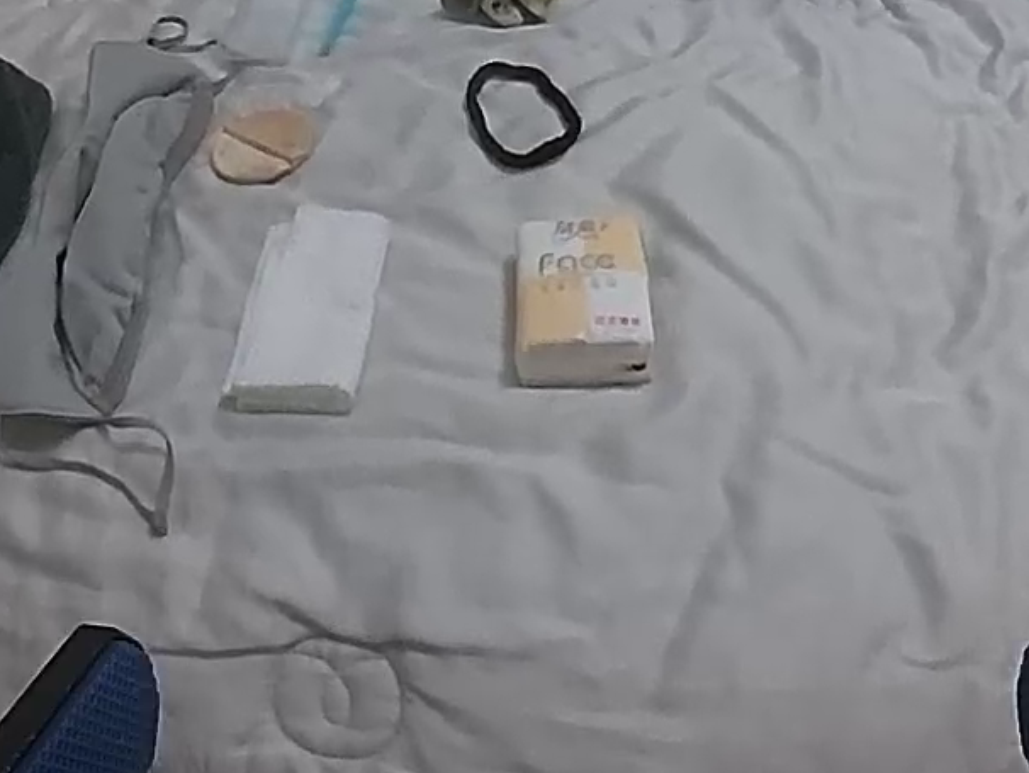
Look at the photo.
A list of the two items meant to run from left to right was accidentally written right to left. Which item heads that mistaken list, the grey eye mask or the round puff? the round puff
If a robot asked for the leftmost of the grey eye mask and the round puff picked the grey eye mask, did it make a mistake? no
